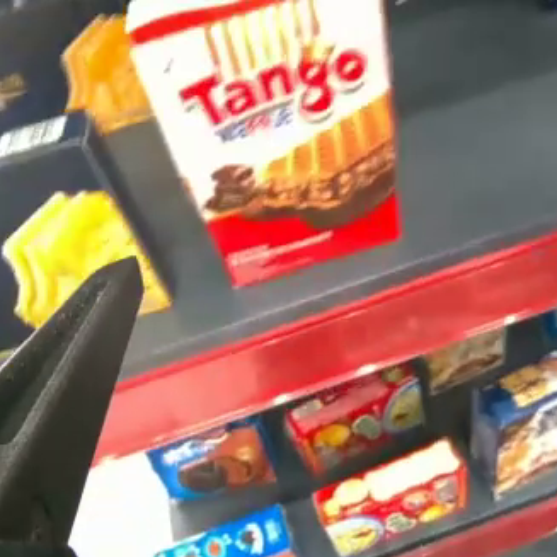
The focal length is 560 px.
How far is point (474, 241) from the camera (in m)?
0.294
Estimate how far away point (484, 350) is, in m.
0.683
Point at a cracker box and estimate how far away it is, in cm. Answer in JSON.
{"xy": [406, 493], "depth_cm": 53.8}
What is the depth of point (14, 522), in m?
0.072
